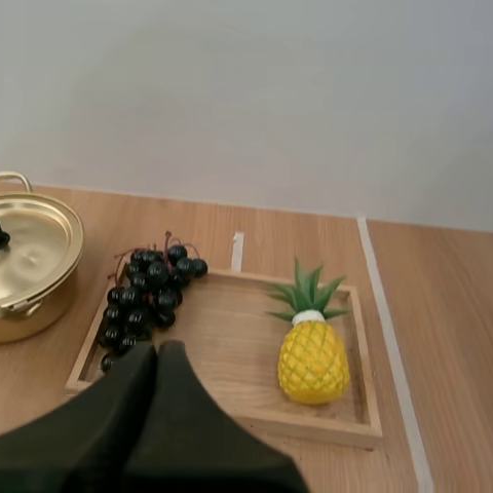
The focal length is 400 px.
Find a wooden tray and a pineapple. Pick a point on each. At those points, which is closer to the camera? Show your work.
Wooden tray: at (225, 328), depth ≈ 40.0 cm
Pineapple: at (314, 370), depth ≈ 30.9 cm
Compare the depths: 30.9 < 40.0
Closer to the camera: pineapple
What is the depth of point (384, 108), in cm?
44.1
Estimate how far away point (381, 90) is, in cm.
42.9
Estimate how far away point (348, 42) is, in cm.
40.0
